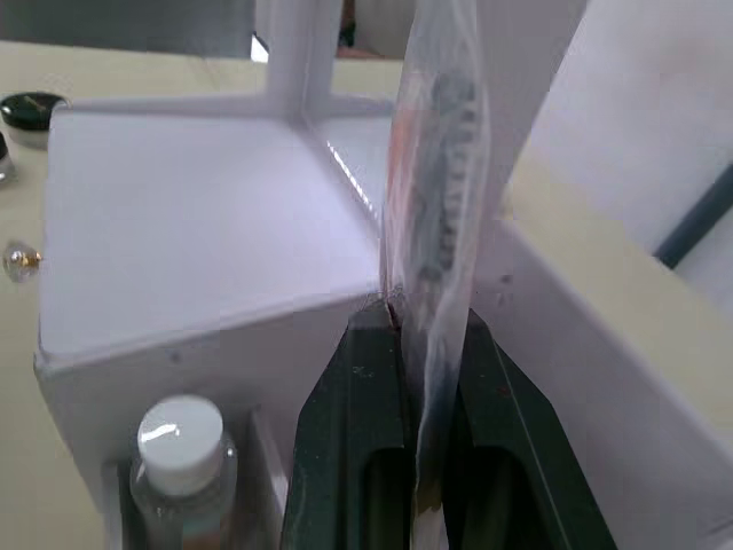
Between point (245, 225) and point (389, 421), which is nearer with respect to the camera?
point (389, 421)

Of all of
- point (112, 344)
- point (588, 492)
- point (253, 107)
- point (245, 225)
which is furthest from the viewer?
point (253, 107)

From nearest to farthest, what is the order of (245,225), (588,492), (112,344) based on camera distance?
1. (588,492)
2. (112,344)
3. (245,225)

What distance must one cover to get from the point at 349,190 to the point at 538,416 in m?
0.17

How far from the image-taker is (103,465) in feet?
0.51

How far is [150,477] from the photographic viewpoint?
12.9 centimetres

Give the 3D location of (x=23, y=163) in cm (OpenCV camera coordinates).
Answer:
(-28.3, -9.0, 36.6)

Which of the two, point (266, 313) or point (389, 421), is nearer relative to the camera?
point (389, 421)

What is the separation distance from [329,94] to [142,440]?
0.666ft

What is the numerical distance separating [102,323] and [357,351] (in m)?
0.11

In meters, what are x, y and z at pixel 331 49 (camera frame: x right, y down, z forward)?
(-0.019, -0.119, 0.240)

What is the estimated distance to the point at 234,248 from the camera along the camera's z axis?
0.569 feet

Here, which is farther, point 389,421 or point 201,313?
point 201,313

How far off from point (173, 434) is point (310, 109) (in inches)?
7.71

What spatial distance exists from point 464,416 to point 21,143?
0.47 metres

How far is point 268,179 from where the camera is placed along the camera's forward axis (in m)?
0.21

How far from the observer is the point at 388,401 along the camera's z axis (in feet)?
0.20

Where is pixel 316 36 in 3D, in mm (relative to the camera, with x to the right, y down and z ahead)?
(-26, -123, 233)

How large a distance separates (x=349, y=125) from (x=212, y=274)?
14.1 cm

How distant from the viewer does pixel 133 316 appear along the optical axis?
0.14 meters

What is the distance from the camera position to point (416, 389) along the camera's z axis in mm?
65

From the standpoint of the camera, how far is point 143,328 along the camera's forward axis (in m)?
0.14

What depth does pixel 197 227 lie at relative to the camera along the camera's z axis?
0.18 metres
